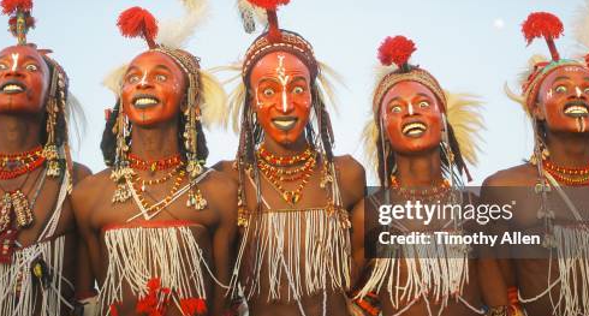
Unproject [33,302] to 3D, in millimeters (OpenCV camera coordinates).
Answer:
(-1695, 935, 4140)

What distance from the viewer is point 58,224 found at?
4.25 meters

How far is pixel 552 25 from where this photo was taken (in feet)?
15.6

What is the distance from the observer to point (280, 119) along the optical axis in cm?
429

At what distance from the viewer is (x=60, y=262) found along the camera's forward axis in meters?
4.23

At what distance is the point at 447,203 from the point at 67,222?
8.57 feet

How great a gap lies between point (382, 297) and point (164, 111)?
1952mm

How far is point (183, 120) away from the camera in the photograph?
459 cm

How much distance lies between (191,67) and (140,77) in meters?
0.40

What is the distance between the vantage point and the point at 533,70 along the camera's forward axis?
5.09 metres

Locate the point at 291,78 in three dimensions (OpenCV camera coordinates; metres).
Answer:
(-0.02, -0.54, 4.35)

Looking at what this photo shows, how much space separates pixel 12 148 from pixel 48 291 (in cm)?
104

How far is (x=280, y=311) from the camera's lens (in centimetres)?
414

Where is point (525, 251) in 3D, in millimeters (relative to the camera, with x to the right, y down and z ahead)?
(1615, 655, 4437)

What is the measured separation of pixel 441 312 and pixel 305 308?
0.91m

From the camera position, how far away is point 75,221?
14.3ft

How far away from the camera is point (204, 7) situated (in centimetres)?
487

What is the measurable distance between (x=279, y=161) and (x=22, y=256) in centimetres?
179
